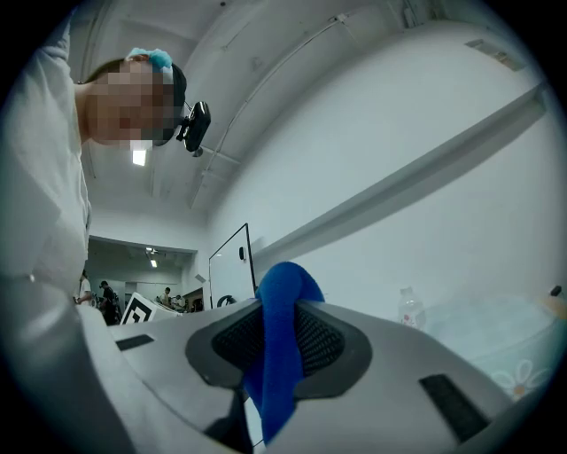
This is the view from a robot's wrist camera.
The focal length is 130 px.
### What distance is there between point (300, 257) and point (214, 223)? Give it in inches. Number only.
78.2

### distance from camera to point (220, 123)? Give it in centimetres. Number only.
145.8

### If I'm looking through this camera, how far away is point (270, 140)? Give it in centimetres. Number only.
148.6

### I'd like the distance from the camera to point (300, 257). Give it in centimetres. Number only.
110.2

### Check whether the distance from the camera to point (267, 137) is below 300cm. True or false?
true

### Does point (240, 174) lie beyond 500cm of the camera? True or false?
false

